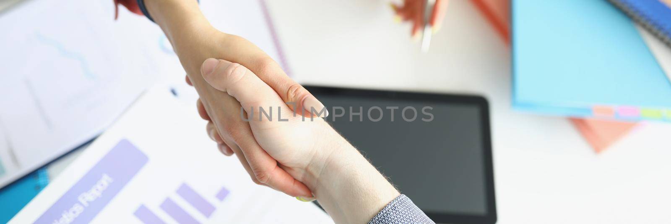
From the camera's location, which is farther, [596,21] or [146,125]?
[596,21]

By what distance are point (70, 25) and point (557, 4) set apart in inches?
34.1

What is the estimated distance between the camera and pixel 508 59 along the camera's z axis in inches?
32.6

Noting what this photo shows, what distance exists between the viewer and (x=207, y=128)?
610 millimetres

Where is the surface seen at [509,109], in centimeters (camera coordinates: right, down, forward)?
(32, 0, 80)

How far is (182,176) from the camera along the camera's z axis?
1.93 feet

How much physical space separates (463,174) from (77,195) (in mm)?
576

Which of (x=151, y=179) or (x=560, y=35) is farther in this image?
(x=560, y=35)

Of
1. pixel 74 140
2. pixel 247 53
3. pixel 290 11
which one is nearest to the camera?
pixel 247 53

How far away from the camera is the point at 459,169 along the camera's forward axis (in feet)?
2.44

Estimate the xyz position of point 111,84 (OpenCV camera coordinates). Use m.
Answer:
(-0.39, -0.05, 0.75)

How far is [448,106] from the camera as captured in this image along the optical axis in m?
0.79

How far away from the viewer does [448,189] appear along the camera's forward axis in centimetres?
73

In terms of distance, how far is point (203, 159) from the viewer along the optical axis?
606 mm

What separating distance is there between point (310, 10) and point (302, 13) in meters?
0.02

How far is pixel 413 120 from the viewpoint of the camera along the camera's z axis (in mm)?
769

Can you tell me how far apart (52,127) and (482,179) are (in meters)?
0.72

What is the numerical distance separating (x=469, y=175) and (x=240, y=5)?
1.72 ft

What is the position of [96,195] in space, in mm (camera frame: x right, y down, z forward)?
(-301, 105, 546)

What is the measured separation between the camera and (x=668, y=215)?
734mm

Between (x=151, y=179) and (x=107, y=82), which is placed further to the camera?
(x=107, y=82)

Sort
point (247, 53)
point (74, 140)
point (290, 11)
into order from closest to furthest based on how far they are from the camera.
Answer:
point (247, 53), point (74, 140), point (290, 11)

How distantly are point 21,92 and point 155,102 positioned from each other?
12.2 inches
